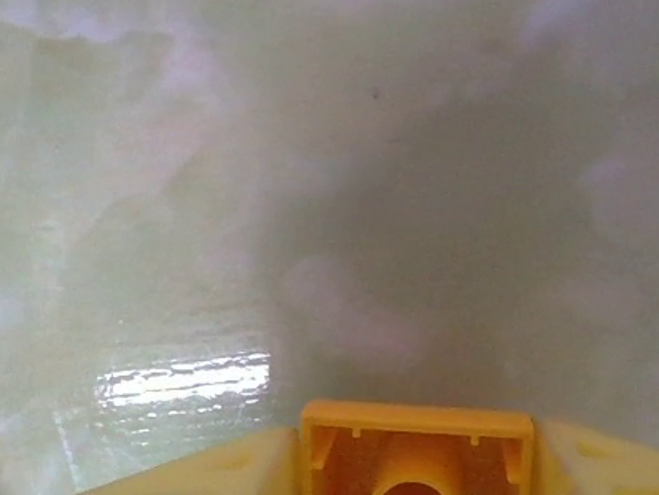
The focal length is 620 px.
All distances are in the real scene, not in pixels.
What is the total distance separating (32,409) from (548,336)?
96 mm

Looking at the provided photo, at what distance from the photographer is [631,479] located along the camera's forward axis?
0.227ft

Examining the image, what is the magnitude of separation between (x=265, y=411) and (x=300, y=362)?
12mm

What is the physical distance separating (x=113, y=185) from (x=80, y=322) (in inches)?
1.05

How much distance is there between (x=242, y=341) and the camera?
113 millimetres

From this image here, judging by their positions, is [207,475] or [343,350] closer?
[207,475]

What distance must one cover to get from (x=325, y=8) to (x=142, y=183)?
43 millimetres

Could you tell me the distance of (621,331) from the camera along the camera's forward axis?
0.098 metres

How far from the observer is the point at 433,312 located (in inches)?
4.10

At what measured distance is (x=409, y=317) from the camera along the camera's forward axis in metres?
0.105

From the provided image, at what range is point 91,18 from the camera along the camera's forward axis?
0.105 m

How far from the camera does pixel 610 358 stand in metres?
0.100

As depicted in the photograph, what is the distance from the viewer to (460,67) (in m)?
0.094

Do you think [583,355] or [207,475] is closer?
[207,475]

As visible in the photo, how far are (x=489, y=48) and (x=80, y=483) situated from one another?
0.110 m

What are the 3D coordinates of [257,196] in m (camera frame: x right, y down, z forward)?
(-0.012, -0.009, 0.106)

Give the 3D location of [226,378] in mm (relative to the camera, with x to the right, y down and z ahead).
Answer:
(-18, 23, 115)

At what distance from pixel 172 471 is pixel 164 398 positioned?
40 millimetres

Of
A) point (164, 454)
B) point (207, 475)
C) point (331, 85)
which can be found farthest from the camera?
point (164, 454)

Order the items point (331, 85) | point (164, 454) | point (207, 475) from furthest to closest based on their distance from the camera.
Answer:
point (164, 454) > point (331, 85) > point (207, 475)

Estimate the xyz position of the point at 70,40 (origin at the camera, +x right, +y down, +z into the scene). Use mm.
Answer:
(-43, -35, 106)

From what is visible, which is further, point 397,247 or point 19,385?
point 19,385

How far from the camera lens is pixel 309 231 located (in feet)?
0.345
